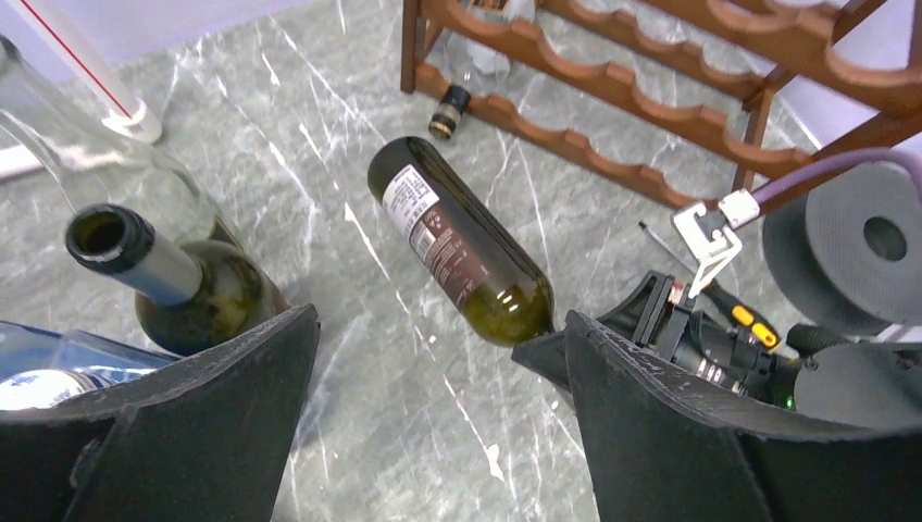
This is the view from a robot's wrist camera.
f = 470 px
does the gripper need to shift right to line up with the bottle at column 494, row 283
yes
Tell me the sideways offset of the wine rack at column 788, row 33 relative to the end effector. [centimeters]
right: 24.1cm
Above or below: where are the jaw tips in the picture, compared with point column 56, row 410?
above
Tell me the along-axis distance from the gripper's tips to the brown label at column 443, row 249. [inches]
6.6in
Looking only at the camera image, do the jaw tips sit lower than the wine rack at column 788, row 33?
yes
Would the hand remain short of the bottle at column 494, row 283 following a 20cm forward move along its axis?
no
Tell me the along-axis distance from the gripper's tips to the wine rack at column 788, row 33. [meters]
0.262m
